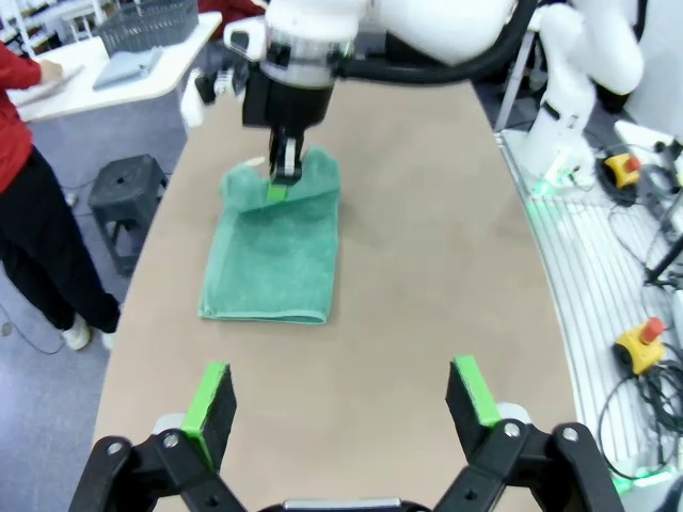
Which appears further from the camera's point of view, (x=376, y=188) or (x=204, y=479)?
(x=376, y=188)

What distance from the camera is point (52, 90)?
892 millimetres

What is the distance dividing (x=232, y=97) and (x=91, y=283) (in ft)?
2.493

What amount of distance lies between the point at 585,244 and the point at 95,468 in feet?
2.934

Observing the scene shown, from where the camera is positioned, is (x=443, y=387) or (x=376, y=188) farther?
(x=376, y=188)

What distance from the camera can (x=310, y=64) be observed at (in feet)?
1.025

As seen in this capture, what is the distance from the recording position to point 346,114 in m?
0.728

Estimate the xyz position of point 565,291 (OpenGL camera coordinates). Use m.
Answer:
(0.437, -0.054, -0.663)

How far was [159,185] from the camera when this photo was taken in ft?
4.591

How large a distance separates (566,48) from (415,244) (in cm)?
54.0

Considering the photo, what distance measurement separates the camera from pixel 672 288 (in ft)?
2.148

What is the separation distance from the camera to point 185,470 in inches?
3.22

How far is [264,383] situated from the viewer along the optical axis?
0.429 meters

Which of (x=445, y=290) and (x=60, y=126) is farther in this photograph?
(x=60, y=126)

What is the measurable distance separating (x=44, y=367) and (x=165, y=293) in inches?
54.04

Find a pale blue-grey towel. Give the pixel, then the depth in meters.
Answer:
(127, 67), 0.853 meters

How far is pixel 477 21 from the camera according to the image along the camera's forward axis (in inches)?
10.51

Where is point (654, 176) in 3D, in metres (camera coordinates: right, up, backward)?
(0.874, 0.243, -0.800)
